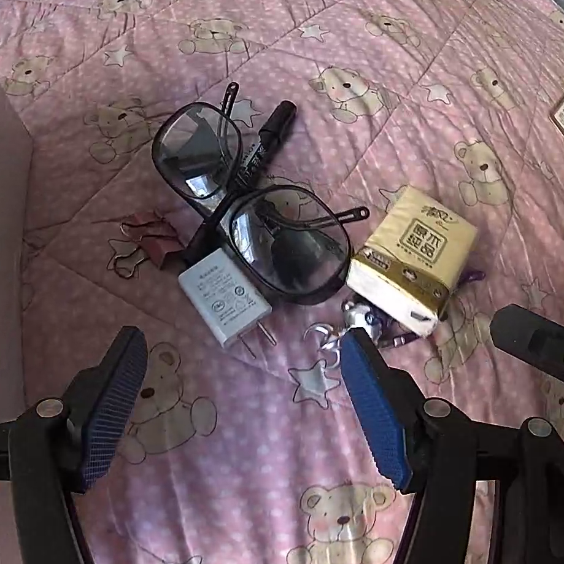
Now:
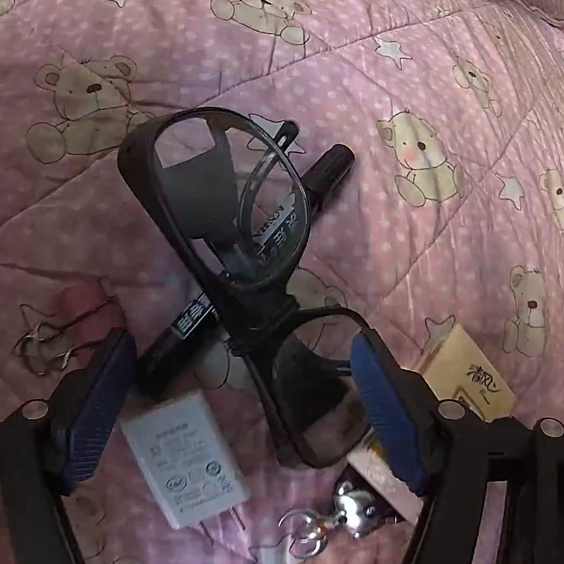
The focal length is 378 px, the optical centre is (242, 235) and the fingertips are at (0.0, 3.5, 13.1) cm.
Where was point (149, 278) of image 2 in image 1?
[182, 204]
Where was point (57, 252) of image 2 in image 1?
[124, 206]
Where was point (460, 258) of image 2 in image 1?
[399, 147]
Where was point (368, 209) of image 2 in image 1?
[314, 133]
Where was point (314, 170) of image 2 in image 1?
[270, 120]
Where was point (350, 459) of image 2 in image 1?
[349, 284]
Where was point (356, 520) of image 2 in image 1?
[364, 325]
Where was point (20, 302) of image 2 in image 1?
[107, 239]
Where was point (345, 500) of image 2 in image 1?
[352, 314]
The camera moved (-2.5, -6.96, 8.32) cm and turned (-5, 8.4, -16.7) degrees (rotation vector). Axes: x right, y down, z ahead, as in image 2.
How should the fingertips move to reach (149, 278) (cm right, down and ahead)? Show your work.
In image 1: (182, 204)
Lens distortion: small
Without the rotation = (182, 204) rotated by (5, -8.4, 16.7) degrees = (140, 144)
Parallax in y = 144 - 278 = -134 px
Pixels from centre = 144 - 235 = -91 px
Depth = (focal length * move down - pixels from centre * move ahead) / parallax = (378 * (-6.96) - (-91) * 8.32) / (-134) = (-2630.88 - (-757.12)) / (-134) = -1873.76 / (-134) = 14.0 cm
Right of the camera = (x - centre x) * depth / focal length = (149 - 242) * 14.0 / 378 = -3.4 cm
Down from the camera = (y - centre y) * depth / focal length = (278 - 235) * 14.0 / 378 = 1.6 cm
From the fingertips = (right, down, depth) - fingertips = (-3.4, 1.6, 14.0) - (0.0, 3.5, 13.1) = (-3.4, -1.9, 0.9) cm
Between the fingers? maybe
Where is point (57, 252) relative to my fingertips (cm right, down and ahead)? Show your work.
In image 1: (124, 206)
Lens distortion: noticeable, but triangulation still works here
Without the rotation = (124, 206) rotated by (5, -8.4, 16.7) degrees = (78, 127)
Parallax in y = 127 - 252 = -125 px
Pixels from centre = 127 - 235 = -108 px
Depth = (focal length * move down - pixels from centre * move ahead) / parallax = (378 * (-6.96) - (-108) * 8.32) / (-125) = (-2630.88 - (-898.56)) / (-125) = -1732.32 / (-125) = 13.9 cm
Right of the camera ≈ -7.5 cm
Down from the camera ≈ 0.7 cm
From the fingertips = (right, down, depth) - fingertips = (-7.5, 0.7, 13.9) - (0.0, 3.5, 13.1) = (-7.5, -2.8, 0.8) cm
Between the fingers? no
